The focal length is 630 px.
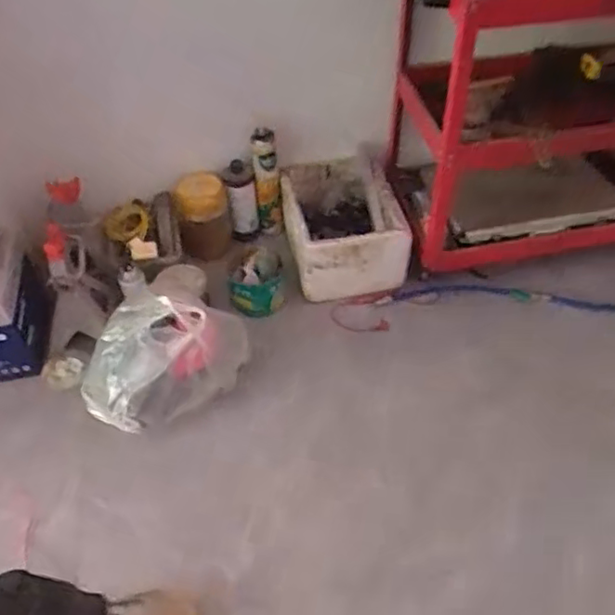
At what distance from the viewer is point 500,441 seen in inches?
51.62

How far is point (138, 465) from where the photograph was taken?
4.046ft

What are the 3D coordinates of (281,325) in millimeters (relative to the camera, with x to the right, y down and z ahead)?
(-62, 44, 1549)

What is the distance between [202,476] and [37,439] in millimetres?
325

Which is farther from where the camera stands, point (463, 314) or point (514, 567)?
point (463, 314)

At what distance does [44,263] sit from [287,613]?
2.711 ft

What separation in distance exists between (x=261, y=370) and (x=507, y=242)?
2.214 ft

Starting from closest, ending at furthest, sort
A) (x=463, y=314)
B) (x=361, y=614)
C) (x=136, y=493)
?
(x=361, y=614) < (x=136, y=493) < (x=463, y=314)

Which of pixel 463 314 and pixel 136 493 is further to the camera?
pixel 463 314

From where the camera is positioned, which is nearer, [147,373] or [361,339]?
[147,373]

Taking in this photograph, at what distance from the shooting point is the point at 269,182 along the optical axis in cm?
152.1

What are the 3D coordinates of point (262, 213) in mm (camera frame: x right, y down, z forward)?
(-113, -236, 1590)

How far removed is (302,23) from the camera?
2.128ft

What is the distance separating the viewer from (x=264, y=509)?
46.88 inches

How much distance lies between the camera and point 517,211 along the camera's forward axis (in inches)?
57.47

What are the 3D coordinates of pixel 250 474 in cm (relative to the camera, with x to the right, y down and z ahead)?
(-11.2, 32.8, 124.9)

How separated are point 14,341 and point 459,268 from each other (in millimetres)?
1004

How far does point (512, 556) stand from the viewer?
1121 mm

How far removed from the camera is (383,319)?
1478mm

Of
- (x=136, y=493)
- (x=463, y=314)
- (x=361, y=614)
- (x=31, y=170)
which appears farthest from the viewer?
(x=463, y=314)

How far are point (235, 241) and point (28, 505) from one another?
775 millimetres

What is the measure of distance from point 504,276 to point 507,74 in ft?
1.522

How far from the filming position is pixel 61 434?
1.247 metres
